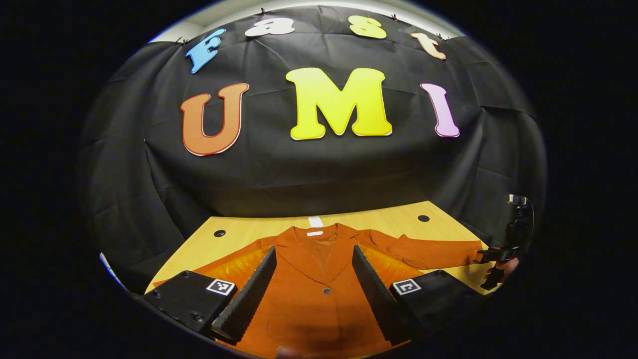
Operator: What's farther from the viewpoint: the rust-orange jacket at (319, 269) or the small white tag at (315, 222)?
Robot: The small white tag.
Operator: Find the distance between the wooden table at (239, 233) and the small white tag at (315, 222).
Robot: 32 centimeters.
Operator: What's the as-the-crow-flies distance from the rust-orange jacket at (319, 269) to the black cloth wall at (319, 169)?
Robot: 36 centimeters.
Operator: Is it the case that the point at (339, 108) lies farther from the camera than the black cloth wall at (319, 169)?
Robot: No.
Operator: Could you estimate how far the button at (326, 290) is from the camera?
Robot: 29 centimeters.
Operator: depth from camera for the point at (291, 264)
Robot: 39 centimeters.
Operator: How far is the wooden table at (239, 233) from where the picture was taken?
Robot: 55 centimeters.
